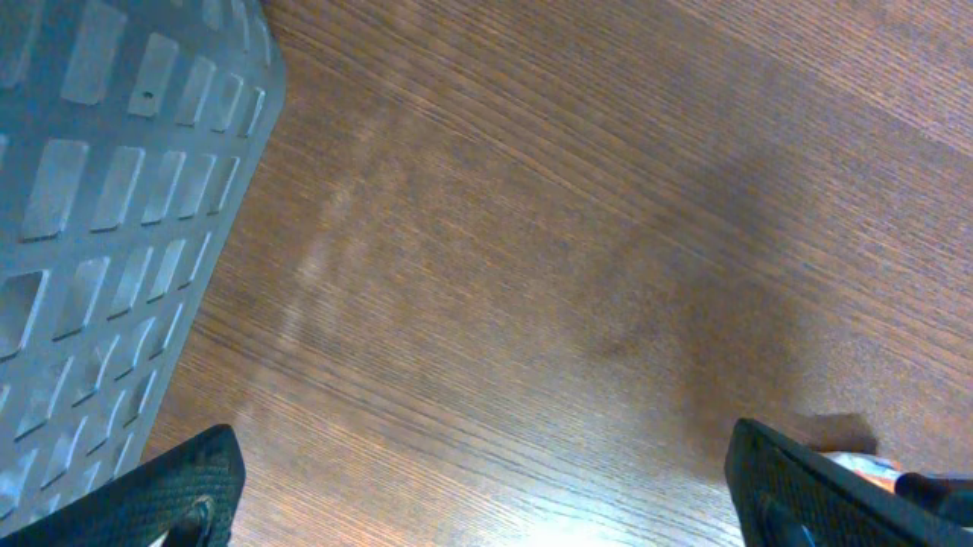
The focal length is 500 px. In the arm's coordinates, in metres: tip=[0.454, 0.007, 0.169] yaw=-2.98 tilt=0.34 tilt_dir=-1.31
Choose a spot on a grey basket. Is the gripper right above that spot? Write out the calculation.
Grey basket: pixel (143, 81)
Going straight down, the gripper lands at: (497, 298)
Gap right in the image ~ -0.098 m
Gap up in the image ~ 0.081 m
Image right, in the arm's axes = (cos(yaw), sin(yaw)) = (cos(-2.98), sin(-2.98)) = (-0.987, -0.161)
Image up, in the arm's axes = (-sin(yaw), cos(yaw)) = (0.161, -0.987)
Move = gap right * image right + gap up * image up = -0.098 * (-0.987, -0.161) + 0.081 * (0.161, -0.987) = (0.110, -0.064) m
Goal = tip + move = (0.454, 0.007) + (0.110, -0.064) = (0.564, -0.057) m
Length of the move = sqrt(0.110**2 + (-0.064)**2) = 0.127 m
Lined up (within 0.02 m)? 0.127 >= 0.02, so no
